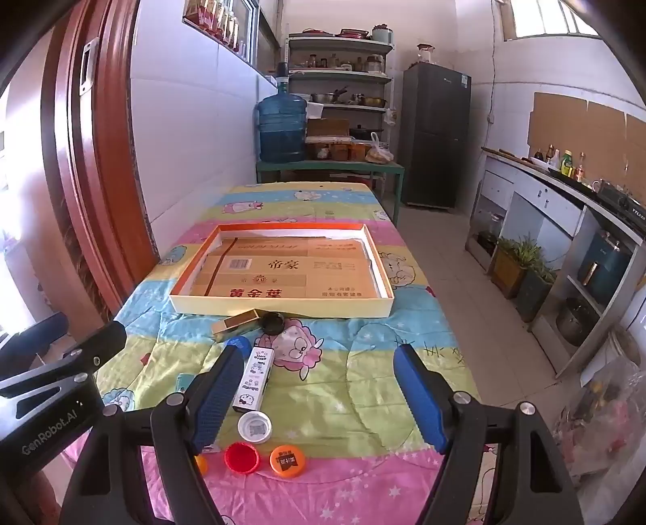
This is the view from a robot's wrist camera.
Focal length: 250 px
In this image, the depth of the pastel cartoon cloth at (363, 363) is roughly 25.9 cm.
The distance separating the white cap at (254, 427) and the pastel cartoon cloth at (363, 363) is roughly 13.3 cm.
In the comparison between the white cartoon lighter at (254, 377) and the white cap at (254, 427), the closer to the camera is the white cap.
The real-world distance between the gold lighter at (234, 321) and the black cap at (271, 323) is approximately 4.5 cm.
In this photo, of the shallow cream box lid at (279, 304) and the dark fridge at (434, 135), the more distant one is the dark fridge.
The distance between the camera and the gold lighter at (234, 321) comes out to 28.3 cm.
